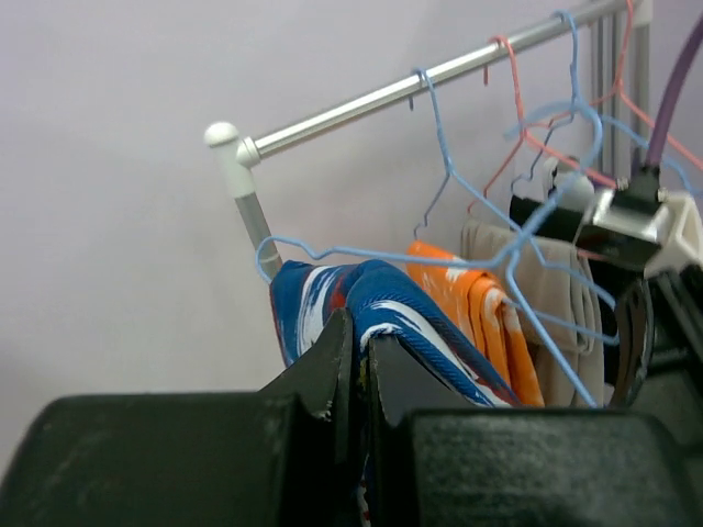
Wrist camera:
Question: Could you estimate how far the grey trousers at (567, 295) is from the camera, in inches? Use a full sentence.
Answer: The grey trousers at (567, 295) is at a depth of 16.2 in.

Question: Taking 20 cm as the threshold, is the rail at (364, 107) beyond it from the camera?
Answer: yep

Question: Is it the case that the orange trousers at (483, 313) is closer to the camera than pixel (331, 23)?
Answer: yep

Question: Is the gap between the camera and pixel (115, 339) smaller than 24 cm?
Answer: nope

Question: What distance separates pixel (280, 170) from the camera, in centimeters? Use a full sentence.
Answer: Seen from the camera, pixel (280, 170) lies at a depth of 58.7 cm.

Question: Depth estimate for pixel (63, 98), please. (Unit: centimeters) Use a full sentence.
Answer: Pixel (63, 98) lies at roughly 46.1 cm from the camera.

